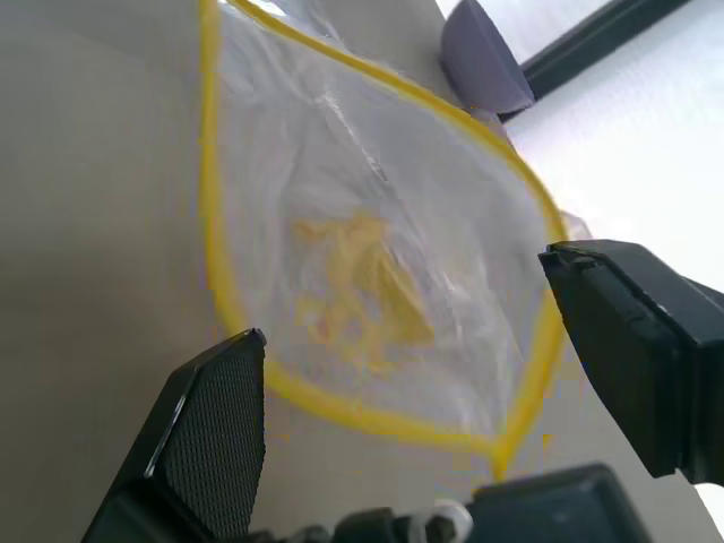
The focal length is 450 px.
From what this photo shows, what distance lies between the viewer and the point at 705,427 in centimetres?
6.0

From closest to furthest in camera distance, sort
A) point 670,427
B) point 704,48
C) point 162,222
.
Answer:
point 670,427, point 162,222, point 704,48

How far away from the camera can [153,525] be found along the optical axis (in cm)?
6.1

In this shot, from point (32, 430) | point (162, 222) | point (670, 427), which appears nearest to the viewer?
point (670, 427)

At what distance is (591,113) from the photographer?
2.088ft

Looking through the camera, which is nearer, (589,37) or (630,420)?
(630,420)

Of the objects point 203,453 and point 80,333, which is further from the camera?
point 80,333

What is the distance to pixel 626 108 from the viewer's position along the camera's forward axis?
0.604 metres

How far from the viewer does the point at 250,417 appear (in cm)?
9.4

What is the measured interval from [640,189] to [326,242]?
591mm

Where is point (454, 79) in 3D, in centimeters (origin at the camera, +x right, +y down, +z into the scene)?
(10.8, -21.0, 48.5)

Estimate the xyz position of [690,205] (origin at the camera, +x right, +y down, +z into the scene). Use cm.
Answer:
(44.2, -8.7, 58.0)

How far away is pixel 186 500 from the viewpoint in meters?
0.064

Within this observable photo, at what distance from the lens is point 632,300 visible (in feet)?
0.220

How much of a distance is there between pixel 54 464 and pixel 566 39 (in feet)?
2.440

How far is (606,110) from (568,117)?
0.170ft

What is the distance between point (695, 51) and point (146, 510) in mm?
719

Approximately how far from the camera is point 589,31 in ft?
1.959

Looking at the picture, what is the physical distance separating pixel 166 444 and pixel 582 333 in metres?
0.072

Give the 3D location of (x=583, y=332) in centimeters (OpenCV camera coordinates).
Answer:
(4.1, 1.1, 7.9)

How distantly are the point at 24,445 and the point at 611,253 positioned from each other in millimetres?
126

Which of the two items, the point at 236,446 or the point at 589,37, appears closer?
the point at 236,446

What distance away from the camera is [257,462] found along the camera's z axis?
0.302 feet
